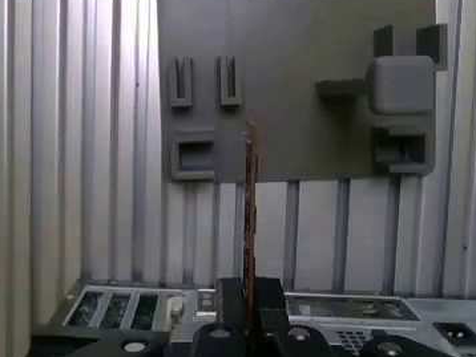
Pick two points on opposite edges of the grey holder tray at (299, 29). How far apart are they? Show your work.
Real size: about 19.8 cm
Edge pixels: (160, 37), (445, 30)
Size in the image = sqrt((445 - 160)^2 + (37 - 30)^2) = 285 px
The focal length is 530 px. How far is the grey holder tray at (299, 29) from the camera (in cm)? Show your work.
Distance = focal length * real size / size in the image = 530 * 19.8 / 285 = 36.8 cm
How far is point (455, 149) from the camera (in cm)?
40.2
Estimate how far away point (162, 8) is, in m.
0.39
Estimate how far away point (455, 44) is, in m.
0.40
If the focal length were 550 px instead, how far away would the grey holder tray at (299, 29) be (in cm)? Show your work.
Distance = focal length * real size / size in the image = 550 * 19.8 / 285 = 38.2 cm
